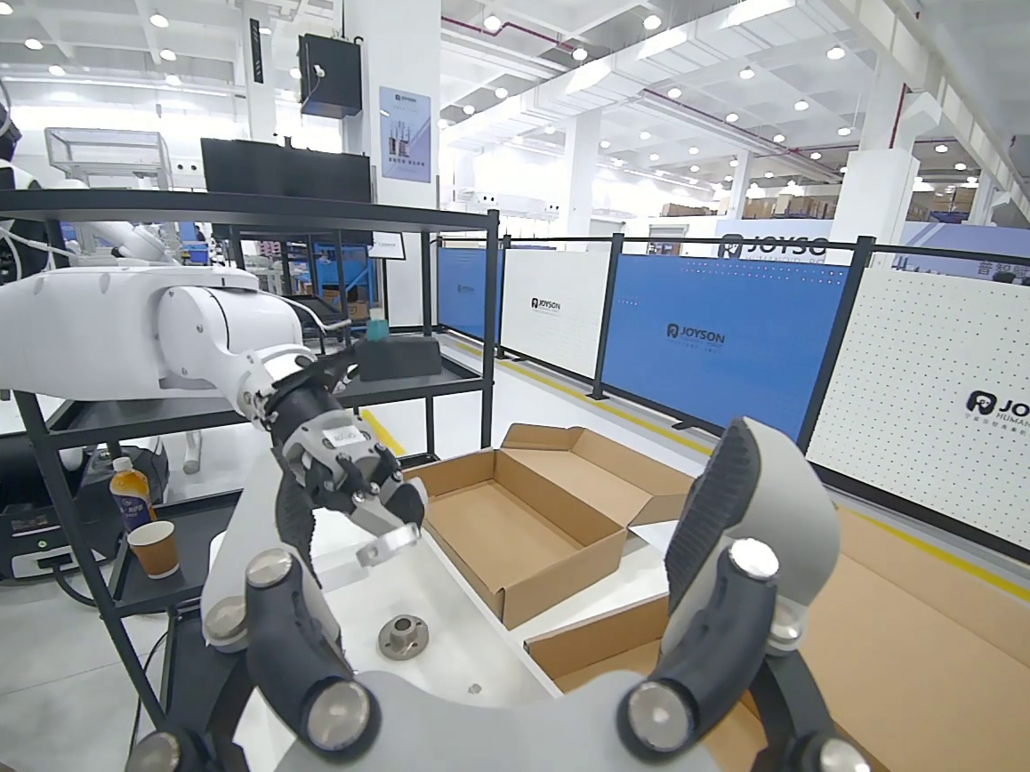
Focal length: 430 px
width of the small grey flanged metal hub? Answer in cm. Reply in plain English. -> 5.3 cm or so.
